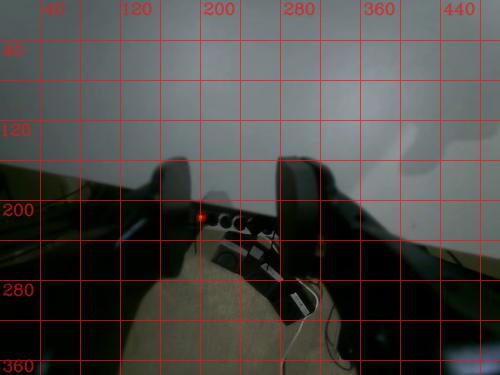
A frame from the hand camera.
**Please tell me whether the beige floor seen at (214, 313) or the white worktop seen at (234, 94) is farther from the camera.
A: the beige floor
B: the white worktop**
A: the beige floor

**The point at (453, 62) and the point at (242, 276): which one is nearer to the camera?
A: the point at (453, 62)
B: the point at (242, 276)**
A: the point at (453, 62)

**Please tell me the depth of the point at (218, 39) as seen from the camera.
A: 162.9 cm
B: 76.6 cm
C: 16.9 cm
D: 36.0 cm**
C: 16.9 cm

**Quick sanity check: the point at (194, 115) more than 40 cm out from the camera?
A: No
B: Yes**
A: No

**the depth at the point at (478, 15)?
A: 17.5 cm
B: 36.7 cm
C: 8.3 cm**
A: 17.5 cm

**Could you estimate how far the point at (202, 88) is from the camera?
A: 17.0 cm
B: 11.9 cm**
A: 17.0 cm

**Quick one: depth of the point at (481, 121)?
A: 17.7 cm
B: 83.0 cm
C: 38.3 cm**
A: 17.7 cm

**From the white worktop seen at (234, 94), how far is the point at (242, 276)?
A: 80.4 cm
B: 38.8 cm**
A: 80.4 cm

